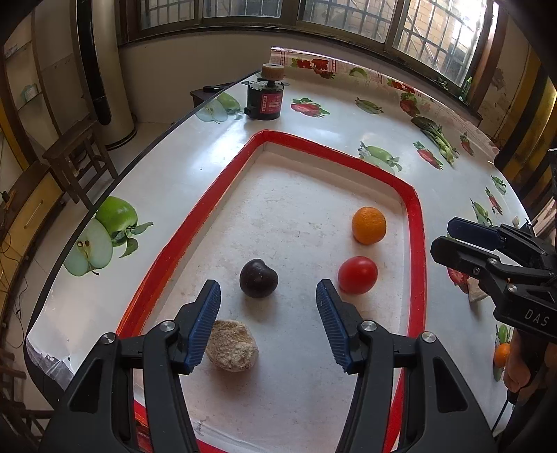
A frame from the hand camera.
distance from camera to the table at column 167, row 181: 213 millimetres
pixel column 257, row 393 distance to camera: 116 millimetres
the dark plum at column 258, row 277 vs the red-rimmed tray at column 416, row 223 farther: The red-rimmed tray
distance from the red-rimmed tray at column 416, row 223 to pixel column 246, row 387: 225 millimetres
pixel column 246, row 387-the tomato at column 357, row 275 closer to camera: Pixel column 246, row 387
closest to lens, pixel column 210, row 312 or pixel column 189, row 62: Pixel column 210, row 312
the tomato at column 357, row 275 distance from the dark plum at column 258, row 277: 72 millimetres
